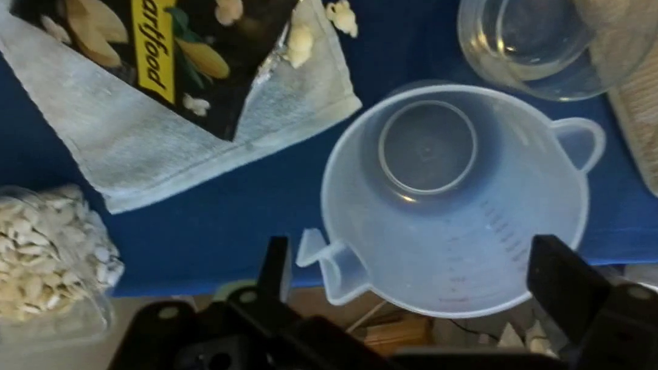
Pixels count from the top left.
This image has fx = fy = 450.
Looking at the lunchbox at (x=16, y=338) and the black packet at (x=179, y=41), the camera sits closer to the black packet.
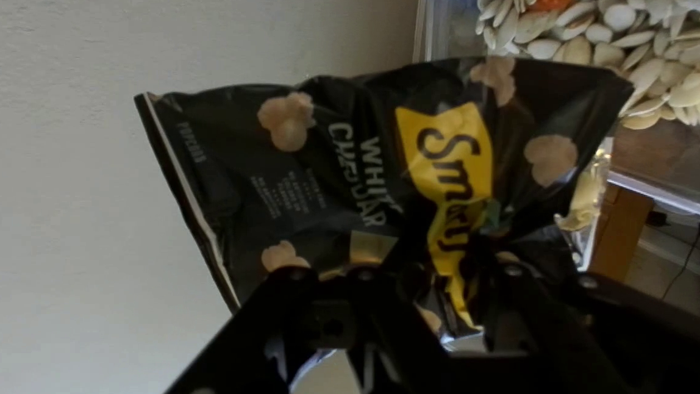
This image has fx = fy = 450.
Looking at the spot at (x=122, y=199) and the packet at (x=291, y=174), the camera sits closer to the packet at (x=291, y=174).
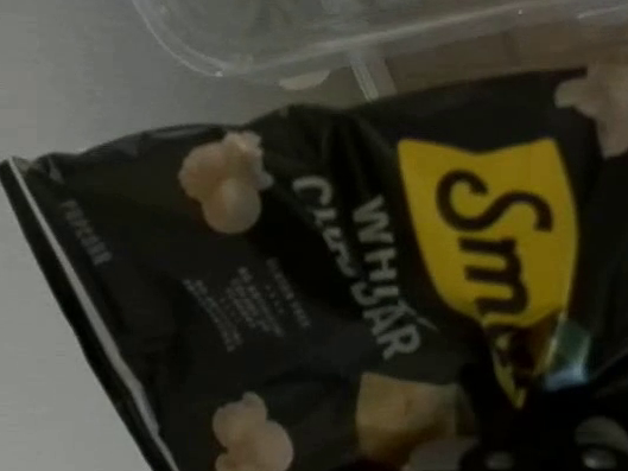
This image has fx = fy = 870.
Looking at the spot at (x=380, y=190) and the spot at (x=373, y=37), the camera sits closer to the spot at (x=380, y=190).
